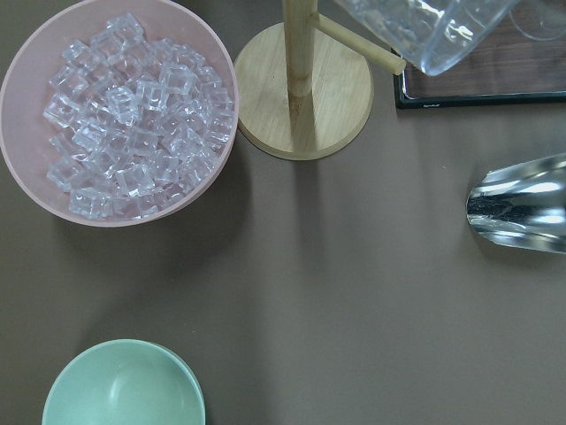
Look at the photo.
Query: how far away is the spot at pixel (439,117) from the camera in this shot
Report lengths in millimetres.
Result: Around 427mm
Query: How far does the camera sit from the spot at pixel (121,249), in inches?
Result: Around 16.3in
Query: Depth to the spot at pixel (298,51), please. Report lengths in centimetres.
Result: Around 33.5cm
